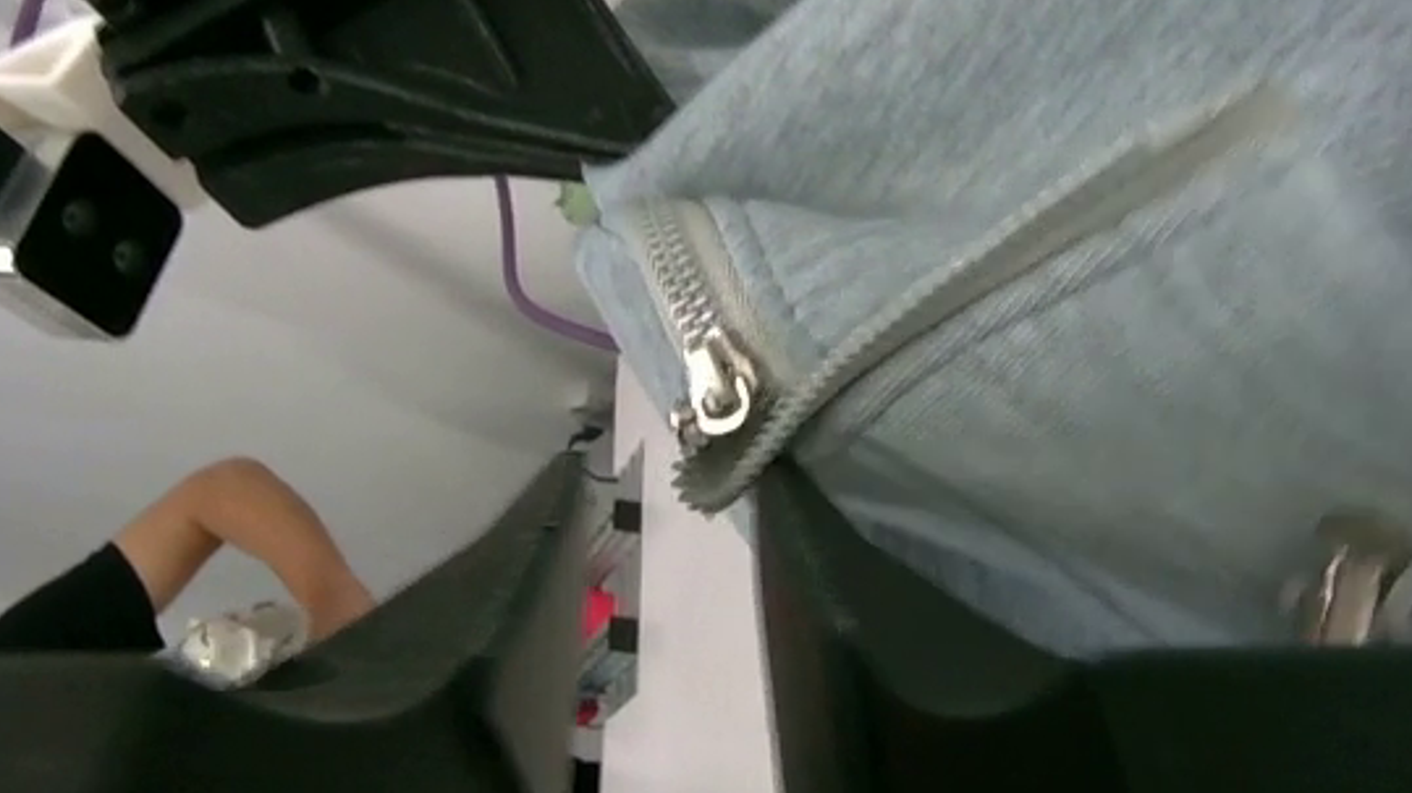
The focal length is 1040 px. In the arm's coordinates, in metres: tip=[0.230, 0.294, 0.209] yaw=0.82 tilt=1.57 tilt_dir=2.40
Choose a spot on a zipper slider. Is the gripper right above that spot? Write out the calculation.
Zipper slider: pixel (719, 372)
Going straight down, the gripper lands at: (692, 480)
Gap right in the picture: about 0.012 m
Gap up in the picture: about 0.010 m
Picture right, in the arm's axes = (cos(yaw), sin(yaw)) = (cos(0.82), sin(0.82)) = (0.682, 0.731)
Picture up, in the arm's axes = (-sin(yaw), cos(yaw)) = (-0.731, 0.682)
Move = gap right * picture right + gap up * picture up = 0.012 * (0.682, 0.731) + 0.010 * (-0.731, 0.682) = (0.001, 0.016) m
New position = tip + move = (0.230, 0.294) + (0.001, 0.016) = (0.231, 0.310) m
Distance to move = sqrt(0.001^2 + 0.016^2) = 0.016 m
Lined up (within 0.02 m)? 0.016 < 0.02, so yes
